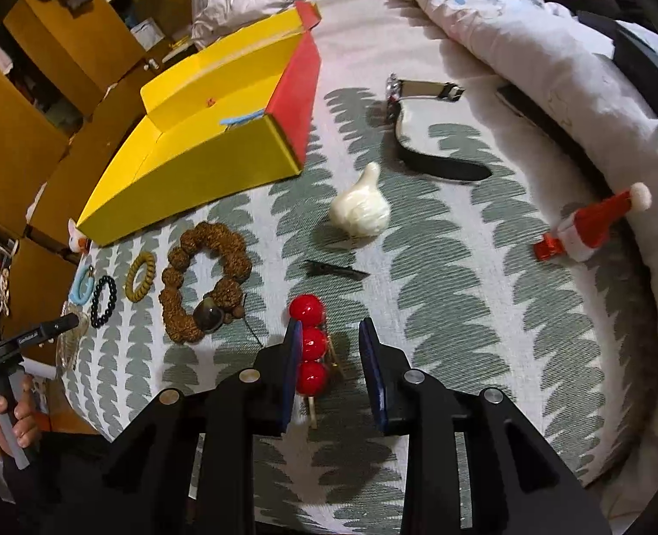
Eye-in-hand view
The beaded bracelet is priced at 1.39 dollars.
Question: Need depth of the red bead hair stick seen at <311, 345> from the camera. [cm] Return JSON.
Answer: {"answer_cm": 12.9}

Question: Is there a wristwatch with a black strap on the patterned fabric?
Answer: Yes, there is.

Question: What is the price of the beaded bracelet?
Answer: The beaded bracelet is priced at 1.39 dollars.

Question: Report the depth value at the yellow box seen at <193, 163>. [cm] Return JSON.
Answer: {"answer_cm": 17.1}

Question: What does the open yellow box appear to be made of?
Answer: Cardboard or stiff paper

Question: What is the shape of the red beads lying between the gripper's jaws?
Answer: The red beads are round.

